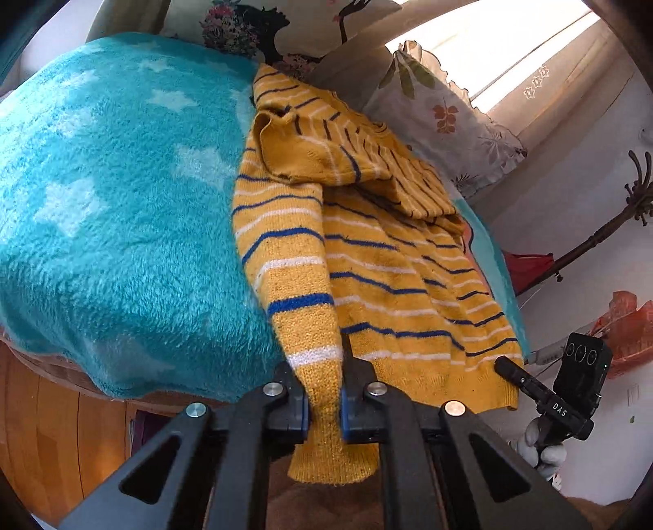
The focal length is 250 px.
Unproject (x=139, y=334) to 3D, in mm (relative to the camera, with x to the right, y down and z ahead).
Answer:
(-94, 31, 100)

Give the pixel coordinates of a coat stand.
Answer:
[604, 232]

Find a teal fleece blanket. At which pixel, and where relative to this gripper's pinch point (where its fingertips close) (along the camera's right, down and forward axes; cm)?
(114, 228), offset (-11.8, -6.0, -2.7)

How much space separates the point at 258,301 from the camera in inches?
5.51

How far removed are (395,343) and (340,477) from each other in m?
0.106

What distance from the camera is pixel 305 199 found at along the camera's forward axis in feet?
0.530

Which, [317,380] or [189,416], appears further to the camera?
[317,380]

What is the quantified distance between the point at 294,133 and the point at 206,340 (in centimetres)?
17.7

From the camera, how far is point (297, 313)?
0.359 ft

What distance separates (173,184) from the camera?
140mm

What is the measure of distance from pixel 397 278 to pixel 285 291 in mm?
118

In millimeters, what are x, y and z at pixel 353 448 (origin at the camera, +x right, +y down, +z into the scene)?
(12, 69, 81)

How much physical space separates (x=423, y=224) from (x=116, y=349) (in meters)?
0.349

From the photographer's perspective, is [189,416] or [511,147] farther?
[511,147]

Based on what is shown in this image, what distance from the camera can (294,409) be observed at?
0.246ft

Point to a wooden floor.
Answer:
[37, 428]

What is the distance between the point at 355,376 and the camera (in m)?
0.092

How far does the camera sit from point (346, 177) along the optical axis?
0.655 ft

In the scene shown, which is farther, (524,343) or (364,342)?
(524,343)

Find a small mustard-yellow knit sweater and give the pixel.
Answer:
(392, 261)

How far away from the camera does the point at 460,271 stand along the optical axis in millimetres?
302
